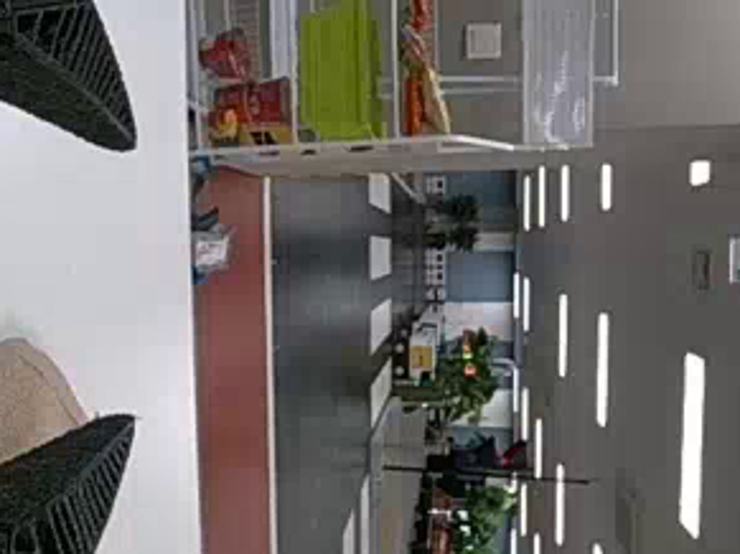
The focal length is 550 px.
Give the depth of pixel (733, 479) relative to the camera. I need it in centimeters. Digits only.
334.3
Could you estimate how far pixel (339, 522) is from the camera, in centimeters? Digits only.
490.3
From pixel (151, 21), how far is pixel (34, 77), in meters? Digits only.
0.388
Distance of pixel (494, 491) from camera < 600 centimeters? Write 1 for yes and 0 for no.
0
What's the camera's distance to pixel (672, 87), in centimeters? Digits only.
193.9
